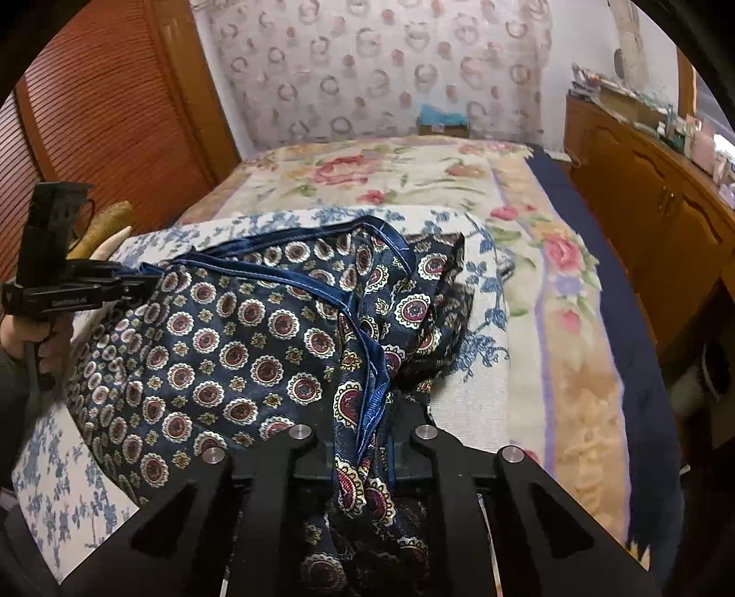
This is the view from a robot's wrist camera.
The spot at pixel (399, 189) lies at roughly 0.817 m from the camera.
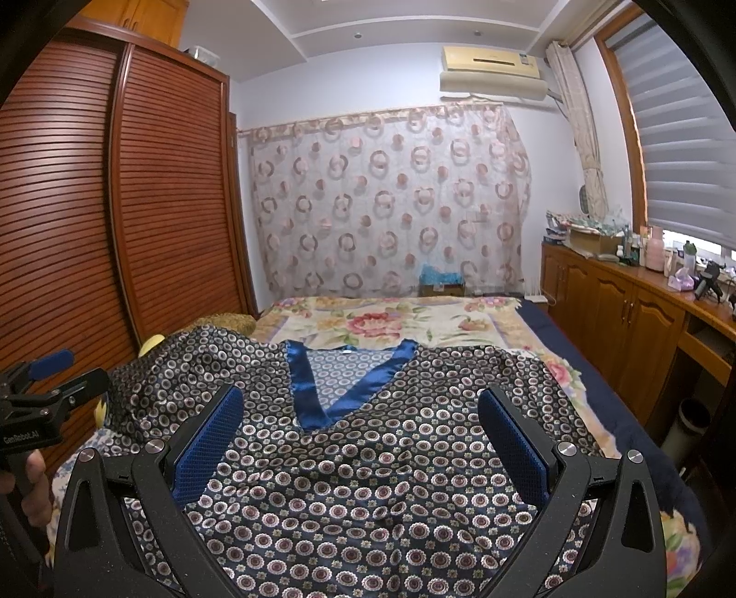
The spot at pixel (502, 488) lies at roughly 0.198 m from the camera.
